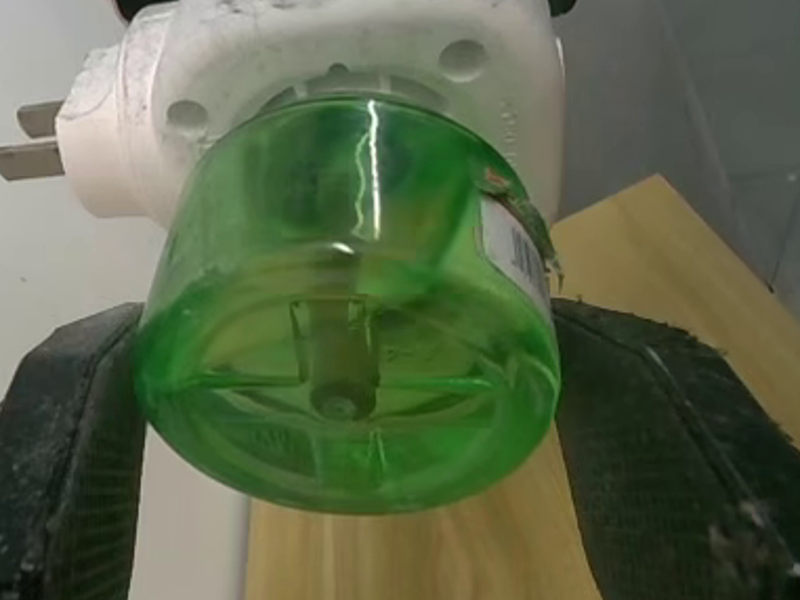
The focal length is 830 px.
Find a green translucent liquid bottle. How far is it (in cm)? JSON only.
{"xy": [349, 343], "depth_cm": 8.2}
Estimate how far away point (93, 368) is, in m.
0.080
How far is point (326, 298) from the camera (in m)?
0.078
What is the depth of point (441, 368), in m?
0.083
